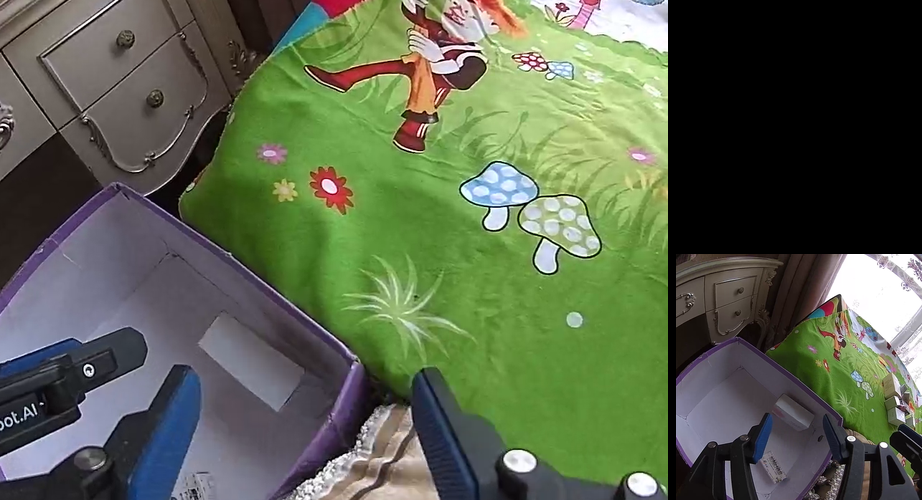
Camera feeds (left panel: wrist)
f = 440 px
The real width of the white carton seen at (249,361) is roughly 0.037 m.
A string stretched from the white carton seen at (249,361) to the cloth seen at (442,279) would measure 0.144 m.
